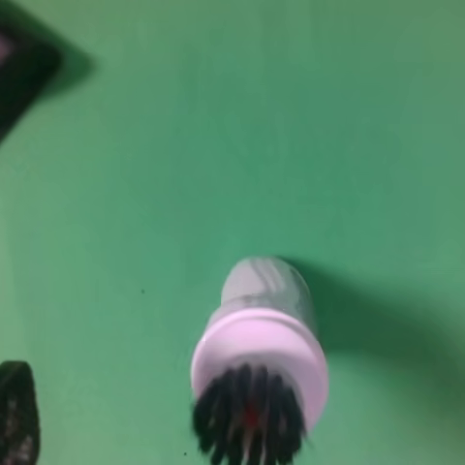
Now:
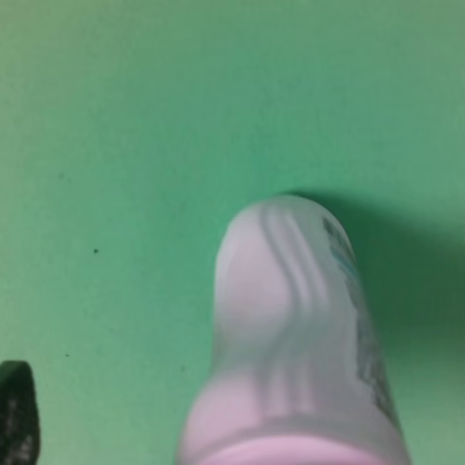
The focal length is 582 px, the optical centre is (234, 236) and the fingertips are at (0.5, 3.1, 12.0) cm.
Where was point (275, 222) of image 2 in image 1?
[263, 262]
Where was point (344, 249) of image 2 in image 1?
[304, 286]
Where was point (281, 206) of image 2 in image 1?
[267, 258]
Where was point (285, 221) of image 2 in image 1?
[266, 263]
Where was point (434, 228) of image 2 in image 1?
[364, 286]
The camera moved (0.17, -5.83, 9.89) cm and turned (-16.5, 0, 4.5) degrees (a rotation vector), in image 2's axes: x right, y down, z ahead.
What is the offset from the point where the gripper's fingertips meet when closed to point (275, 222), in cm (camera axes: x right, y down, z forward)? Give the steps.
Same point in image 1: (263, 262)
Lens distortion: small
Corrected for the turn = (263, 262) rotated by (16.5, 0, -4.5) degrees = (259, 89)
Shift in y = 89 - 222 = -133 px
Pixels from centre = 89 - 236 = -147 px
Depth = (focal length * move down - pixels from centre * move ahead) / shift = (582 * (-5.83) - (-147) * 9.89) / (-133) = (-3393.06 - (-1453.83)) / (-133) = -1939.23 / (-133) = 14.6 cm
Right of the camera = (x - centre x) * depth / focal length = (275 - 234) * 14.6 / 582 = 1.0 cm
Down from the camera = (y - centre y) * depth / focal length = (222 - 236) * 14.6 / 582 = -0.4 cm
Offset = (right, down, depth) - fingertips = (1.0, -0.4, 14.6) - (0.5, 3.1, 12.0) = (0.5, -3.5, 2.6) cm
Between the fingers? no
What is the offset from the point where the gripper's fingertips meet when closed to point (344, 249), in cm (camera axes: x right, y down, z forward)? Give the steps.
Same point in image 1: (304, 286)
Lens distortion: small
Corrected for the turn = (304, 286) rotated by (16.5, 0, -4.5) degrees = (302, 111)
Shift in y = 111 - 249 = -138 px
Pixels from centre = 111 - 236 = -125 px
Depth = (focal length * move down - pixels from centre * move ahead) / shift = (582 * (-5.83) - (-125) * 9.89) / (-138) = (-3393.06 - (-1236.25)) / (-138) = -2156.81 / (-138) = 15.6 cm
Right of the camera = (x - centre x) * depth / focal length = (344 - 234) * 15.6 / 582 = 2.9 cm
Down from the camera = (y - centre y) * depth / focal length = (249 - 236) * 15.6 / 582 = 0.3 cm
Offset = (right, down, depth) - fingertips = (2.9, 0.3, 15.6) - (0.5, 3.1, 12.0) = (2.4, -2.8, 3.6) cm
Between the fingers? no
